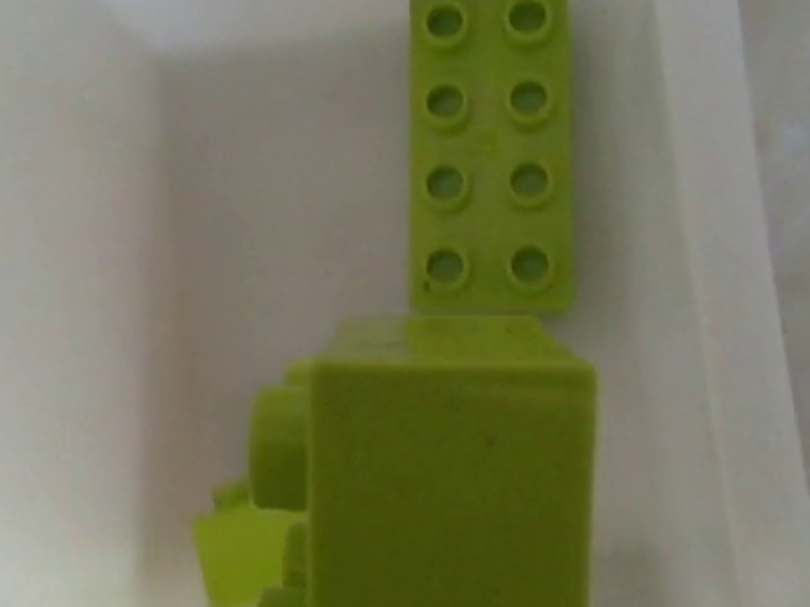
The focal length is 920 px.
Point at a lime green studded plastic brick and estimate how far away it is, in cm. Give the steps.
Location: (489, 52)
Edge pixels: (413, 151), (569, 151)
Span in the image = 569 - 413 = 156 px
Actual span ≈ 3.0 cm
Depth = focal length × actual span / span in the image = 920 × 3.0 / 156 = 17.7 cm
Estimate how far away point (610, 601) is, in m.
0.188
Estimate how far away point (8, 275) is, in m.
0.141
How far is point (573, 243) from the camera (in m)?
0.175
